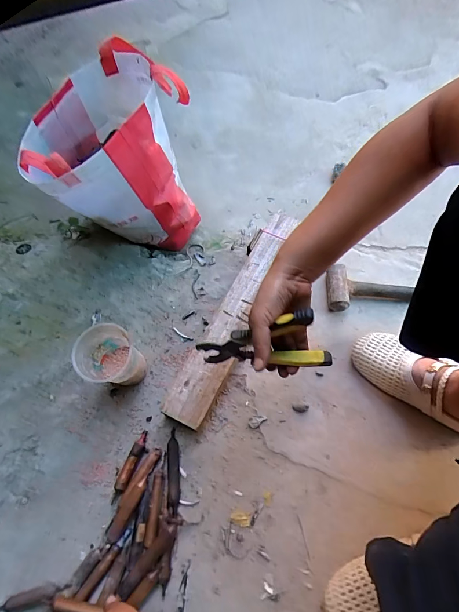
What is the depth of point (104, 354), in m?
0.500
